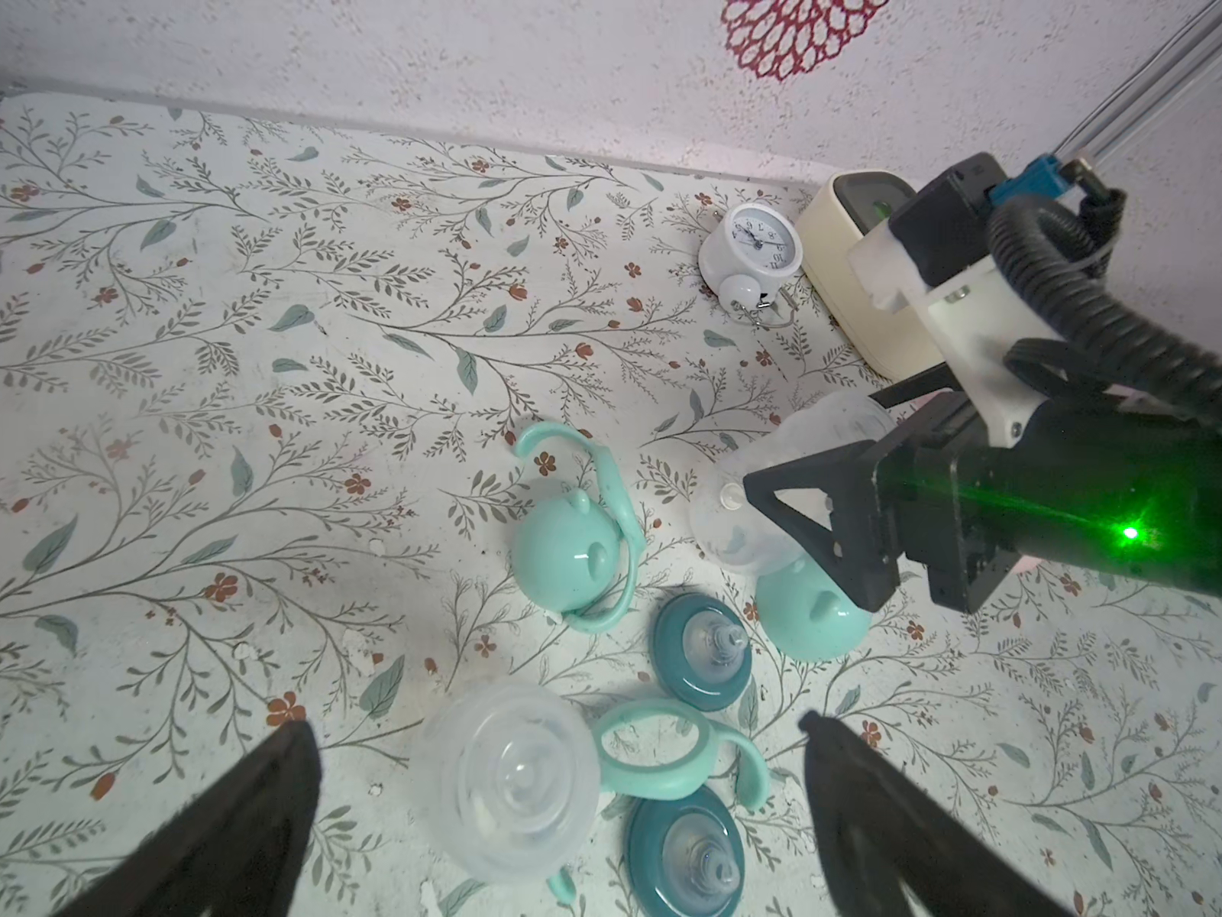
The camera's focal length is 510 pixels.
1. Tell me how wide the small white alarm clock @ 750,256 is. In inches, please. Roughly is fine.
About 3 in, judging by the image.
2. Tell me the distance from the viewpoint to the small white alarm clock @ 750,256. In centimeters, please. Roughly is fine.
About 46 cm from the camera.
